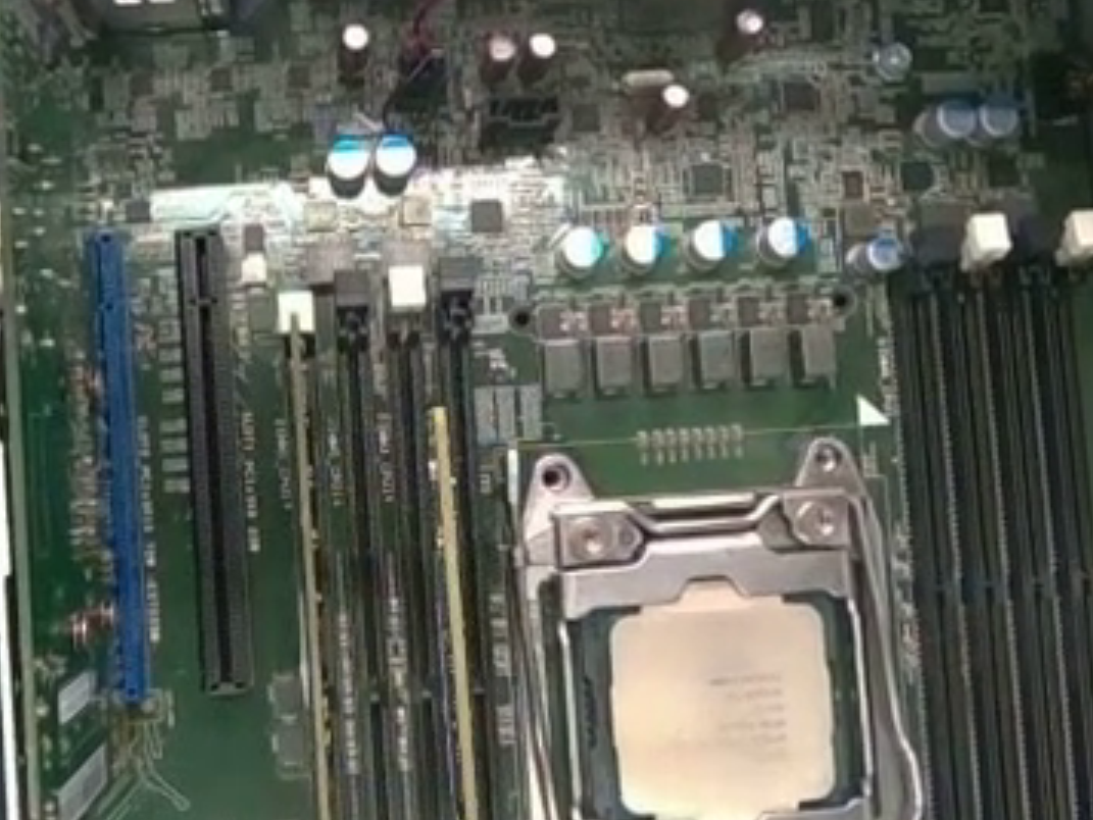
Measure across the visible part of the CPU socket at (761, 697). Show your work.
Physical span: about 7.6 cm
Edges: (521, 711), (894, 690)
Apparent span = sqrt((894 - 521)^2 + (711 - 690)^2) = 374 px
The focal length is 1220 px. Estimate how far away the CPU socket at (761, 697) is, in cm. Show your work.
Distance = focal length * physical span / apparent span = 1220 * 7.6 / 374 = 24.8 cm
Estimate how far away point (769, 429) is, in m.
0.248
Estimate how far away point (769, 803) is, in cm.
23.7
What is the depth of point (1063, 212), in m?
0.254
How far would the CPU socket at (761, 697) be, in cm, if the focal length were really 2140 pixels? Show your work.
Distance = focal length * physical span / apparent span = 2140 * 7.6 / 374 = 43.5 cm
